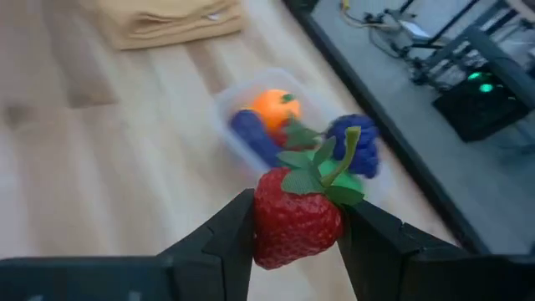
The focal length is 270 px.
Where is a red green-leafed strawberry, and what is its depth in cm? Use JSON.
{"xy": [298, 200], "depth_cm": 8.4}
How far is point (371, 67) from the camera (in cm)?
233.4
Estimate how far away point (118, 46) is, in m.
0.282
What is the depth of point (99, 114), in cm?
24.3
